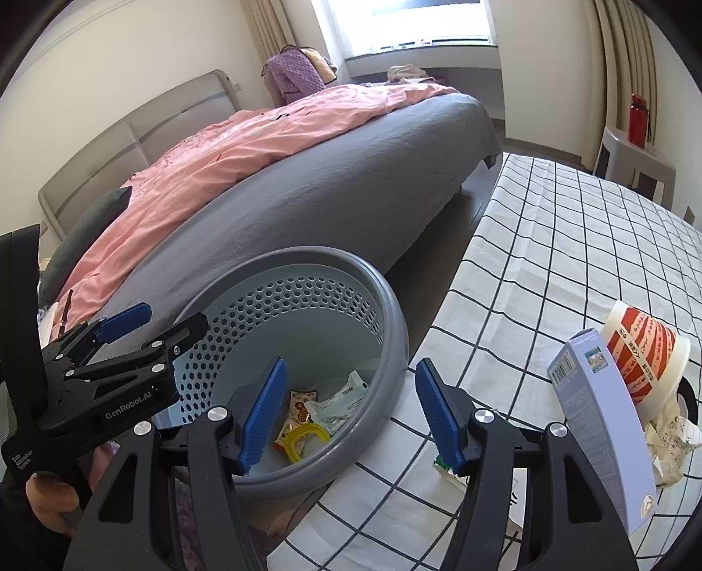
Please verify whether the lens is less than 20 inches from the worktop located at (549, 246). yes
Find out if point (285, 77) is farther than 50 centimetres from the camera yes
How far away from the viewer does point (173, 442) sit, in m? roughly 0.063 metres
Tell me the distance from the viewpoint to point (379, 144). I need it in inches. roughly 19.7 inches
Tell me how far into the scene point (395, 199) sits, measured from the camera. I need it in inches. roughly 21.5 inches
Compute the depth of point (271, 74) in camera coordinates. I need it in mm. roughly 1329 millimetres
